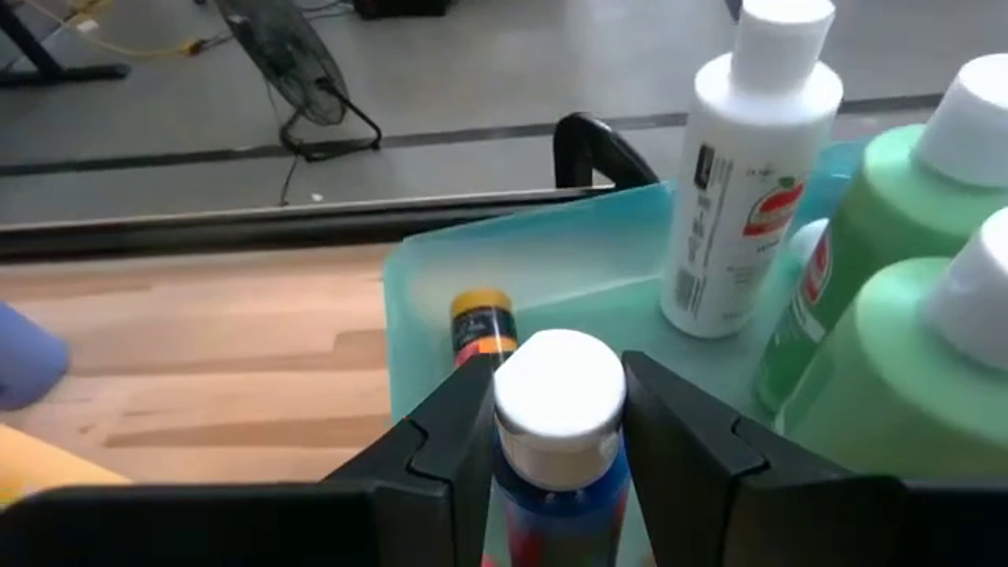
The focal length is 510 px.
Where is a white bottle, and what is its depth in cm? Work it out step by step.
Position in the image: (741, 174)
Endpoints: (684, 141), (807, 184)
Span in pixels = √((807 − 684)² + (184 − 141)²) = 130 px
Actual span ≈ 4.8 cm
Depth = focal length × actual span / span in pixels = 510 × 4.8 / 130 = 18.8 cm
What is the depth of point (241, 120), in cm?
210.4
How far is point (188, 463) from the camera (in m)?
0.264
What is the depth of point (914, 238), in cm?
13.7
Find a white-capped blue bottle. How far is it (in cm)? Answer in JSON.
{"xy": [558, 413], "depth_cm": 9.4}
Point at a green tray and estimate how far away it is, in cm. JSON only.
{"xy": [471, 270], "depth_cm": 27.0}
